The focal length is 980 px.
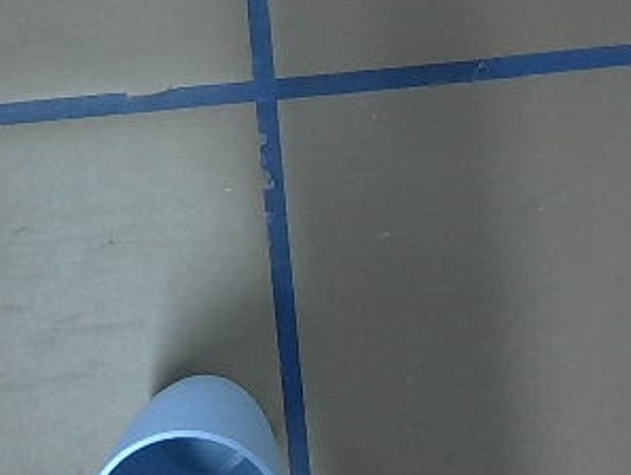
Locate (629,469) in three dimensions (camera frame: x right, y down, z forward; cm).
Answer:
(15.6, 11.5, 49.8)

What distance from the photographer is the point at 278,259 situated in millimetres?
470

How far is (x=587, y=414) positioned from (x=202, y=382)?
0.623ft

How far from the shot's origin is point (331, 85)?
17.85 inches

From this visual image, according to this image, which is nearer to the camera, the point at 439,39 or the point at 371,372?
the point at 439,39

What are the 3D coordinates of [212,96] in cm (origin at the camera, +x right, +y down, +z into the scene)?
(-4.8, -6.6, 45.2)

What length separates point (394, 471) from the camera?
494 millimetres

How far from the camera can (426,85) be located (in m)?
0.455

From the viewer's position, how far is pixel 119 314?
0.472m

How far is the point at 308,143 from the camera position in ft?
1.505

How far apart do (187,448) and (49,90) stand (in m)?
0.184

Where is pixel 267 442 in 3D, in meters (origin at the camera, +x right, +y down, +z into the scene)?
(-0.021, 0.087, 0.430)

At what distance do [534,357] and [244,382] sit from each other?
14.2 cm

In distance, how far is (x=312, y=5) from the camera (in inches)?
17.54

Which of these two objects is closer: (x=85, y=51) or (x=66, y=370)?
(x=85, y=51)

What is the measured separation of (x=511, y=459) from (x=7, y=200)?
274 mm

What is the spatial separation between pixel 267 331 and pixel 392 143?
0.109 meters

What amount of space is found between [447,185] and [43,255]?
0.194m

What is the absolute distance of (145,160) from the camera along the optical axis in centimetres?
45.7

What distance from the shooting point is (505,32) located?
0.452 meters
